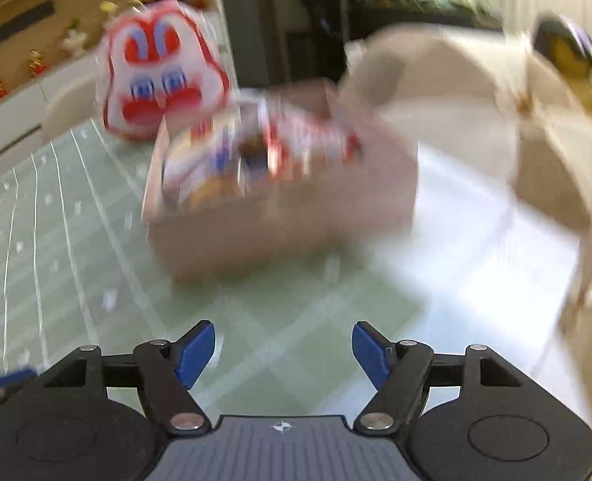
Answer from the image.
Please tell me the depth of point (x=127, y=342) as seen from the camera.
Point (x=127, y=342) lies at roughly 193 mm from the camera.
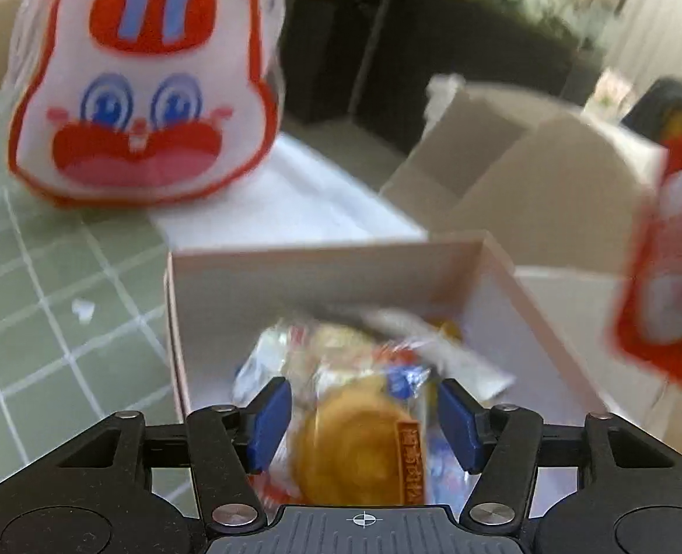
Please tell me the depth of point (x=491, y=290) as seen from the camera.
Point (x=491, y=290) lies at roughly 269 mm from the camera.
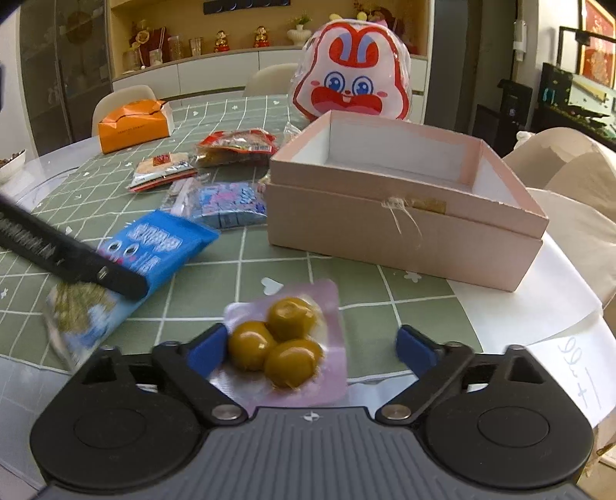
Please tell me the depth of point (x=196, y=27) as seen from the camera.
Point (x=196, y=27) lies at roughly 1122 mm from the camera.
